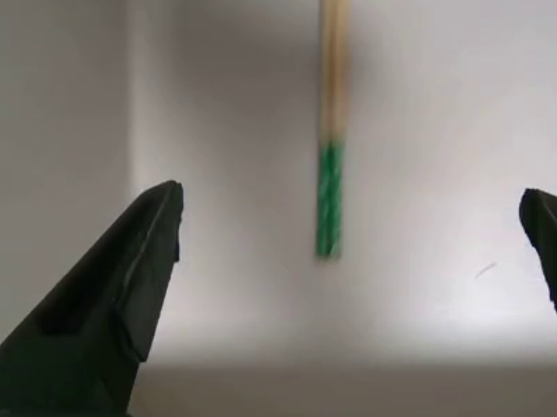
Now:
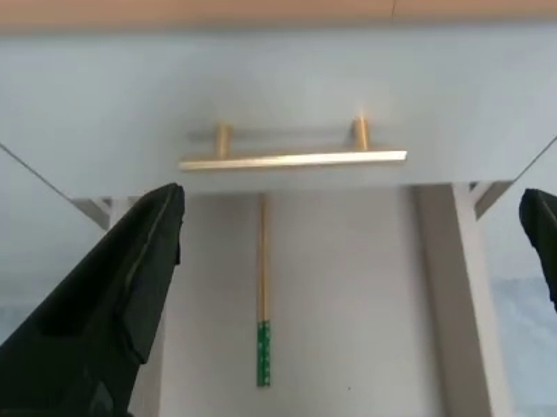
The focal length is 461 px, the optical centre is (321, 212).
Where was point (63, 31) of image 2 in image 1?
out of view
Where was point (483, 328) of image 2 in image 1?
out of view
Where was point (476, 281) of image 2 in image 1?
out of view
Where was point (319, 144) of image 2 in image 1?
out of view
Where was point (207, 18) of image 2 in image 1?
out of view
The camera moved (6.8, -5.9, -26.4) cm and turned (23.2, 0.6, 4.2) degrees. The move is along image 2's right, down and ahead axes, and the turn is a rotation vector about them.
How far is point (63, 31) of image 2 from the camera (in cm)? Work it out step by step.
In image 1: out of view, so can't triangulate
Estimated depth ≈ 20.4 cm
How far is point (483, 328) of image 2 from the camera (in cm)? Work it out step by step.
In image 1: out of view, so can't triangulate
Estimated depth ≈ 44.6 cm
